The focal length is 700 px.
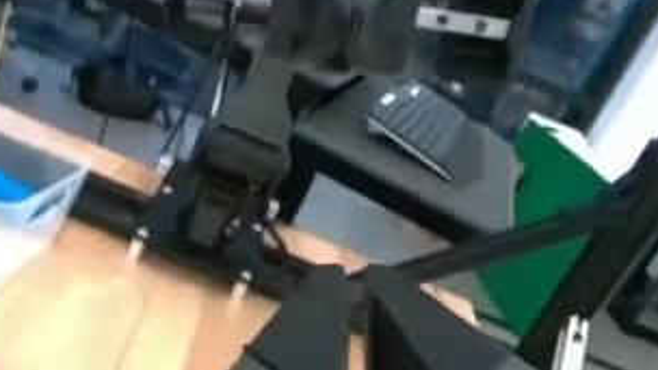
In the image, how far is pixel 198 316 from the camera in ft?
2.037

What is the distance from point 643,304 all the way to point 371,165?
9.050ft

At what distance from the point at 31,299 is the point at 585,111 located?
11.120ft

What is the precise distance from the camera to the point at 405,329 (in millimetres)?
81

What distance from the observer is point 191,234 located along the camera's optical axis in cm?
67.5

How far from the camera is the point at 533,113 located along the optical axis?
3545 millimetres

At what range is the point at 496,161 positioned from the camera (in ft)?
4.328

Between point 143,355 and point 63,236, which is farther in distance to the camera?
point 63,236

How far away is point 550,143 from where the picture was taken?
9.671ft

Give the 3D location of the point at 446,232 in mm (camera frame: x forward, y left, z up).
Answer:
(995, -164, -67)

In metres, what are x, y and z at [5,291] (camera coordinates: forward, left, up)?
(0.536, 0.255, -0.084)

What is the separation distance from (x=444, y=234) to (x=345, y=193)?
15.2cm

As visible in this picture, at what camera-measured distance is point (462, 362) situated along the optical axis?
0.073m

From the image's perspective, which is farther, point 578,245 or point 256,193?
point 578,245

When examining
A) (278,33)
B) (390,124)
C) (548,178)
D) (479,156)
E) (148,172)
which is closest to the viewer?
(278,33)

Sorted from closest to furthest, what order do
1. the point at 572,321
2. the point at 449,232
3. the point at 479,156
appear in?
the point at 572,321 < the point at 449,232 < the point at 479,156

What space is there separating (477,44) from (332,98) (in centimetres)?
79.2

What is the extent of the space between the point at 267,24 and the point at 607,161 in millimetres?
3069

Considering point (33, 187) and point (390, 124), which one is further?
point (390, 124)

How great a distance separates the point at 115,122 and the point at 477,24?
275.9 cm

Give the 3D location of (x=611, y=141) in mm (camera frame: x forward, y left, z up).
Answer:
(3271, -1287, 198)

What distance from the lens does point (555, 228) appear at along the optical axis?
0.665m

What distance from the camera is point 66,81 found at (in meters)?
3.086
